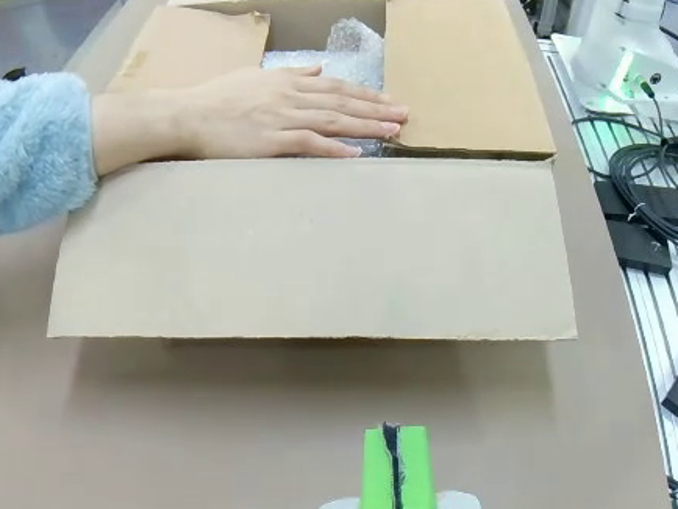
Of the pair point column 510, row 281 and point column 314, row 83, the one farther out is point column 314, row 83.
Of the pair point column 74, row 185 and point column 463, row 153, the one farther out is point column 463, row 153.
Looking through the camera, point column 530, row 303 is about 0.31 meters away.
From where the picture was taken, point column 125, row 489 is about 0.33 meters away.
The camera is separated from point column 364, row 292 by 0.32 meters.
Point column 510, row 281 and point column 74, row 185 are 0.28 meters apart.
